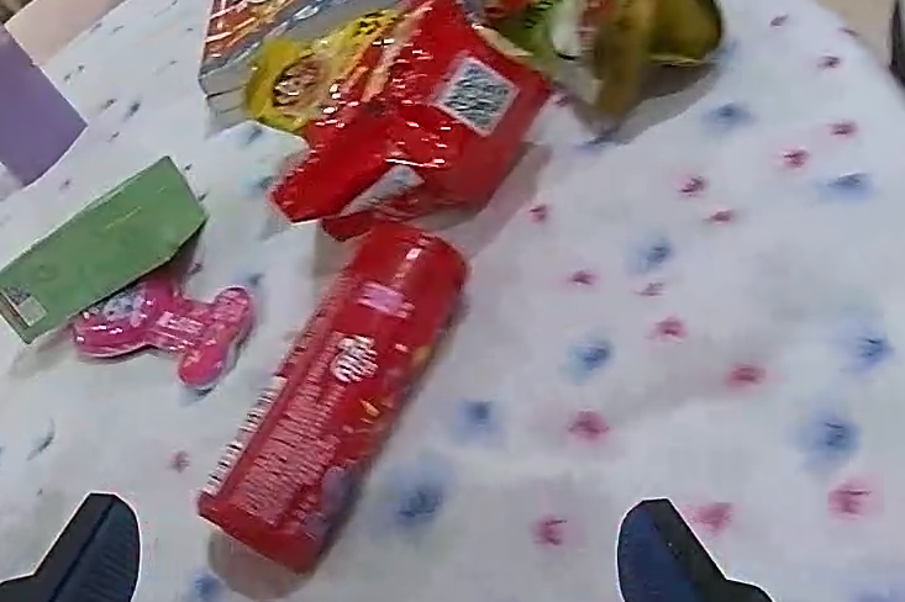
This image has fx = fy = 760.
Question: After rotating the picture a whole turn, is the pink wrapper on the left or right of the red snack tube?
Answer: left

Question: Which would be the incorrect pick if the instruction was 'take the one on the left in this view', the pink wrapper or the red snack tube?
Answer: the red snack tube

Question: Raising the minimum range of a depth filter until one of the red snack tube or the pink wrapper is dropped, which goes first?
Answer: the red snack tube

Question: If two balls were rolled at equal speed straight from the camera, one to the red snack tube and one to the pink wrapper, which object would be hit first, the red snack tube or the pink wrapper?
Answer: the red snack tube

